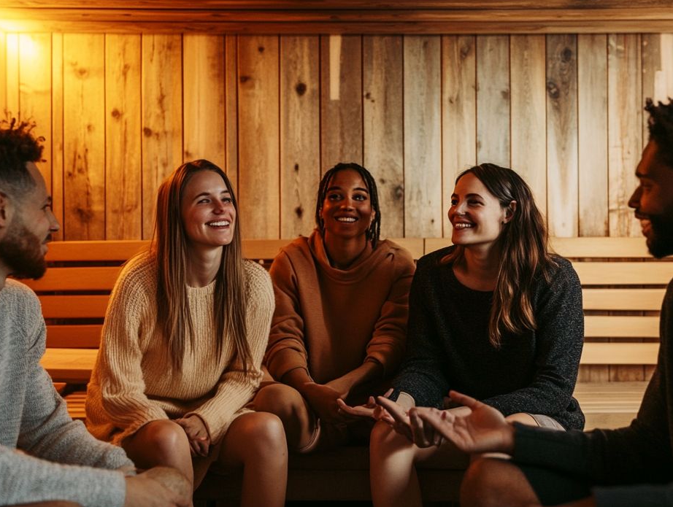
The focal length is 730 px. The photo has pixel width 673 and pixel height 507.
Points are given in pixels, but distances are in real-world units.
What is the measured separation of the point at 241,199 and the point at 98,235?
70cm

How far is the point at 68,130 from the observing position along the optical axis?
3.39 meters

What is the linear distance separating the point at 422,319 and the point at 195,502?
0.85 meters

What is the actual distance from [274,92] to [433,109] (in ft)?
2.45

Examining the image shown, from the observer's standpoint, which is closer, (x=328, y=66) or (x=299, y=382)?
(x=299, y=382)

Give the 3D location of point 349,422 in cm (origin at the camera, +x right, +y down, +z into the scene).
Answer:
(4, 49, 208)

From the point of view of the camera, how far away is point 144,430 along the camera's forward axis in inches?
71.5

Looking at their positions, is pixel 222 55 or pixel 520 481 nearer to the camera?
pixel 520 481

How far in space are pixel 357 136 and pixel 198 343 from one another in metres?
1.64

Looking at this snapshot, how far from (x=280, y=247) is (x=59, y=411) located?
1.67 metres

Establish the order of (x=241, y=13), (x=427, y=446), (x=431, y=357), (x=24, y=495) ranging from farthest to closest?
1. (x=241, y=13)
2. (x=431, y=357)
3. (x=427, y=446)
4. (x=24, y=495)

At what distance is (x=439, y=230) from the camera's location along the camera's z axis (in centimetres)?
343

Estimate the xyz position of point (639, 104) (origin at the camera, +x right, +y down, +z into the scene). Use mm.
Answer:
(1423, -699, 3461)

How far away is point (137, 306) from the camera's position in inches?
79.2

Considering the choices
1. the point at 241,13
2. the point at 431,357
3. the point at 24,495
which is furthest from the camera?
the point at 241,13

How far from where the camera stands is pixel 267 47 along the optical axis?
11.1 feet

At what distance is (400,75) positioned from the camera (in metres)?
3.40

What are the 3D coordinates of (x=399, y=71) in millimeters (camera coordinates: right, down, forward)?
(293, -846, 3403)

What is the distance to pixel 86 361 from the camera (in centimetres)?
252

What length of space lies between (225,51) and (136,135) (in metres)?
0.57

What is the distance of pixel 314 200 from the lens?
3.42 m

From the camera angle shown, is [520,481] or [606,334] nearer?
[520,481]

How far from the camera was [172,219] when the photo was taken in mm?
2120
